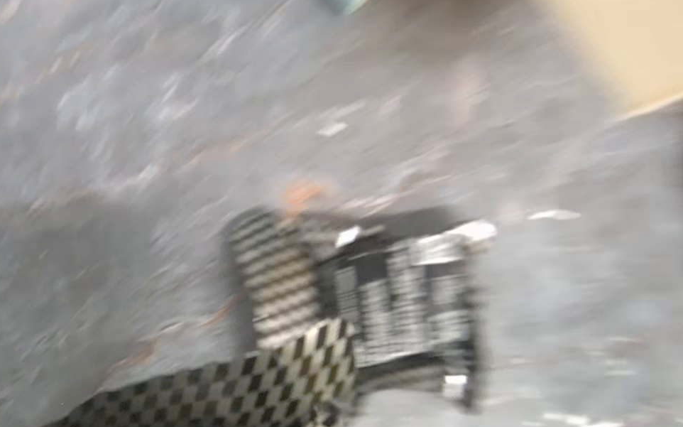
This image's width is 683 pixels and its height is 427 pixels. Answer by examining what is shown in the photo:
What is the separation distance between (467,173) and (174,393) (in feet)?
0.48

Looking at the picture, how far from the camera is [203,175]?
15.2 cm

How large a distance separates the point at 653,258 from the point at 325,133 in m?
0.14

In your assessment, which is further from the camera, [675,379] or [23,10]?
[675,379]

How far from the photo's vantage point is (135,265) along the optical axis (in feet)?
0.45

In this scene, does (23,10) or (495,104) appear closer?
(23,10)

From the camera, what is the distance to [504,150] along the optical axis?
0.20m

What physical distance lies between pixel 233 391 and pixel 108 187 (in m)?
0.09

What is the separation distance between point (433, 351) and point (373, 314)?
23mm

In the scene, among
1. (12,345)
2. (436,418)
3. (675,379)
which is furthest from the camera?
(675,379)

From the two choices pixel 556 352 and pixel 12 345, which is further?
pixel 556 352

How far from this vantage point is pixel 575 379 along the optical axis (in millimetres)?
198

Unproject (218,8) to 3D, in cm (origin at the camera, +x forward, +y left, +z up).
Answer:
(16.6, 4.3, 6.5)

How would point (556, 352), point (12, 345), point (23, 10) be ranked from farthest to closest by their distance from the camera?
point (556, 352), point (23, 10), point (12, 345)

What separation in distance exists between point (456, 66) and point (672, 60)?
7.8 cm

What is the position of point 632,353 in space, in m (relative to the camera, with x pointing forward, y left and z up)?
(0.211, -0.105, -0.051)

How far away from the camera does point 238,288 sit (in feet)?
0.49

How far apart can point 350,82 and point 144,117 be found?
7.4 cm

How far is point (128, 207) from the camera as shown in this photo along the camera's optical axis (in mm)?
139

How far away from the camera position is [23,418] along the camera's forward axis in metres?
0.11

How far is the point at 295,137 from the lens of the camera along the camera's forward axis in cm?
16.9

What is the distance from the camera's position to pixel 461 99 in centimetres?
20.0

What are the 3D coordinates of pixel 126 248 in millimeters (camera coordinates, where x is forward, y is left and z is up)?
(136, 66, -10)
